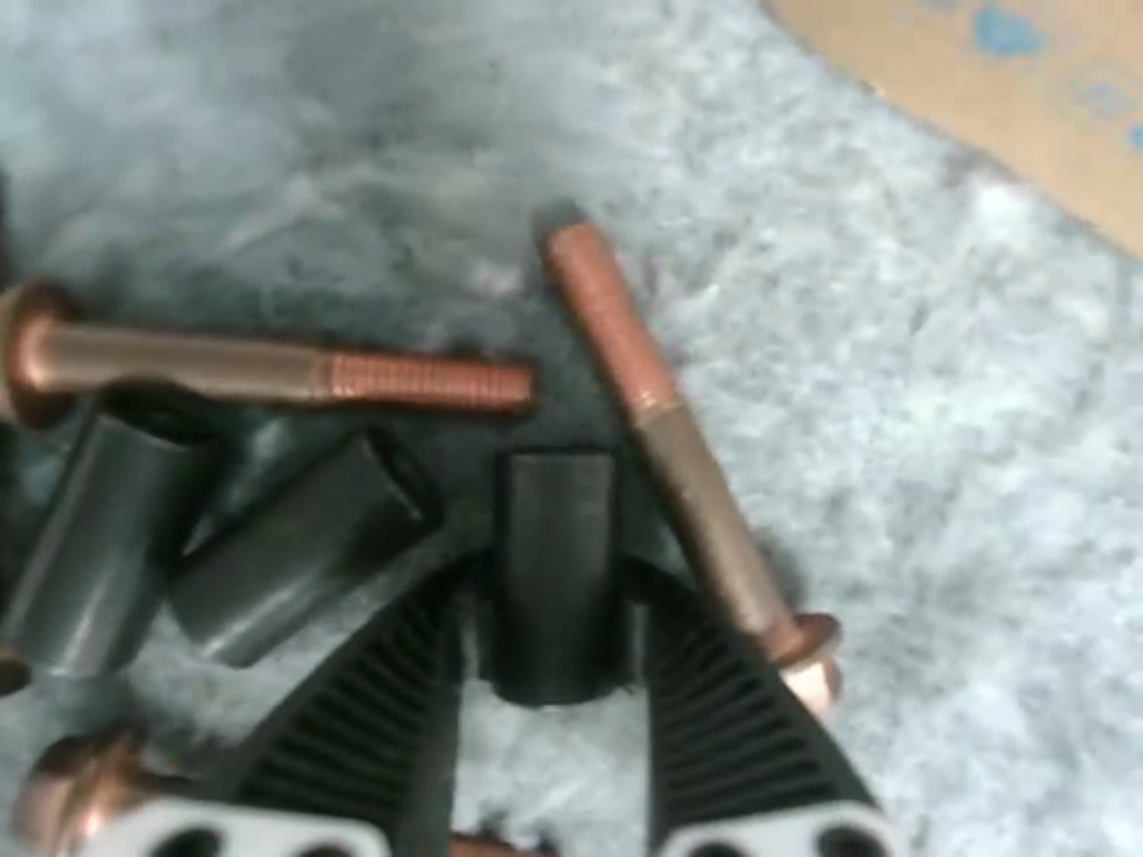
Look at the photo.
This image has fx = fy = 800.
Q1. If the right half of the photo were blacked out, could you still see the part of the cardboard box seen at column 1033, row 81?
(1) no
(2) yes
A1. 1

Q2. Which way should the cardboard box seen at column 1033, row 81 be pushed to move it toward the middle of the photo, right or left?
(1) left
(2) right
A2. 1

